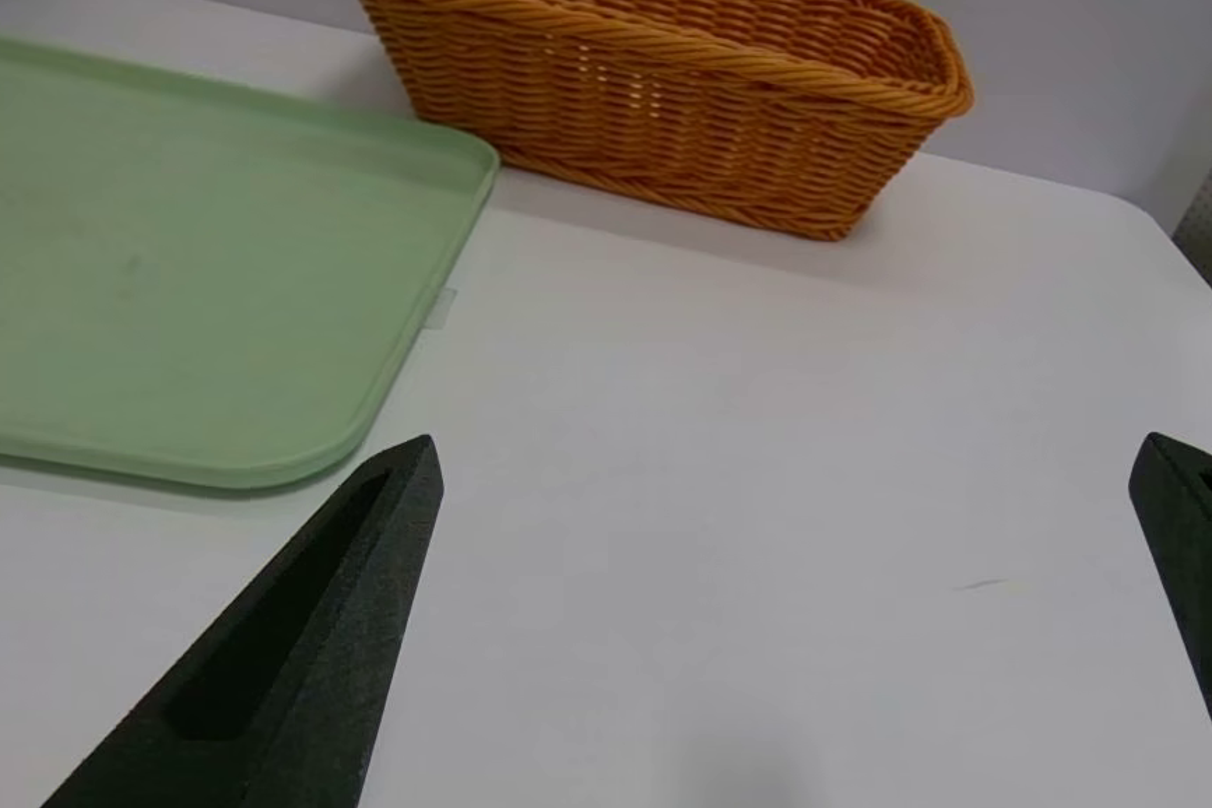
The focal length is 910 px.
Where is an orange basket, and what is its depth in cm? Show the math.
Pixel: (737, 108)
Opposite edges: (421, 117), (948, 117)
Apparent size = 948 − 421 = 527 px
Actual size ≈ 25.0 cm
Depth = focal length × actual size / apparent size = 910 × 25.0 / 527 = 43.2 cm
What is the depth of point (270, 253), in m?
0.348
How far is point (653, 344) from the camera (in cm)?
35.9
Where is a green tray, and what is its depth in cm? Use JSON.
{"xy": [129, 250], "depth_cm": 33.1}
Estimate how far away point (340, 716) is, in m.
0.087
